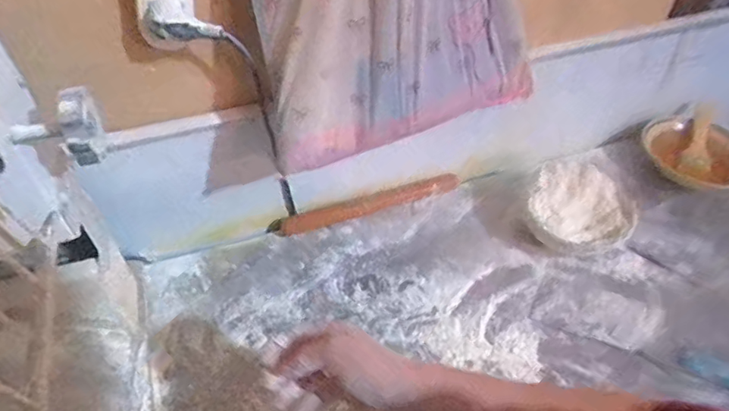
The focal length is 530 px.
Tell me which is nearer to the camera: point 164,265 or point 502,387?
point 502,387

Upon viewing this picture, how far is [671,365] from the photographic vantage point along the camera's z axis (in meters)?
0.642

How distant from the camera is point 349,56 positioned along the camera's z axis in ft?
1.725

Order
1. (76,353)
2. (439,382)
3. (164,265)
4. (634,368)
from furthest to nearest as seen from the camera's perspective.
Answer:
(164,265) > (634,368) > (76,353) > (439,382)

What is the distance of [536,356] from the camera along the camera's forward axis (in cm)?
66.2

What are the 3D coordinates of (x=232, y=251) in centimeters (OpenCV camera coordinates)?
(-19.1, 6.6, 76.3)

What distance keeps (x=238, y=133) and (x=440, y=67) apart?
0.847 feet

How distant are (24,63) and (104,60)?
7.4 centimetres

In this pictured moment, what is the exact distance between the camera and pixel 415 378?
41.9 centimetres

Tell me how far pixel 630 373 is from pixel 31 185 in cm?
67.0

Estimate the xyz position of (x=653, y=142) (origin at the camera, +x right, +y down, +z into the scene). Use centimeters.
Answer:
(51.1, -11.0, 93.2)

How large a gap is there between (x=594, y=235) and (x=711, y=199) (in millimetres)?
284

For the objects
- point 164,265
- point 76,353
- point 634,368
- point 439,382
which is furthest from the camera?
point 164,265

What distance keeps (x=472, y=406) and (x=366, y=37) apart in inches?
13.60

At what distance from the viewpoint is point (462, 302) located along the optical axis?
2.345 feet

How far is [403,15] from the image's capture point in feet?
1.665

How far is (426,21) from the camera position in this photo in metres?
0.529

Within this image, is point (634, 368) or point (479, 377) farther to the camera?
point (634, 368)

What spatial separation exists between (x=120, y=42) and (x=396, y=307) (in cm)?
45.7

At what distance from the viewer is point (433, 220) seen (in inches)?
31.32

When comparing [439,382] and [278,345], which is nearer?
[439,382]

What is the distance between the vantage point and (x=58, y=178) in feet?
1.547

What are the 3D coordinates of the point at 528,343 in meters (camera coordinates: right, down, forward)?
(0.210, 0.177, 0.675)
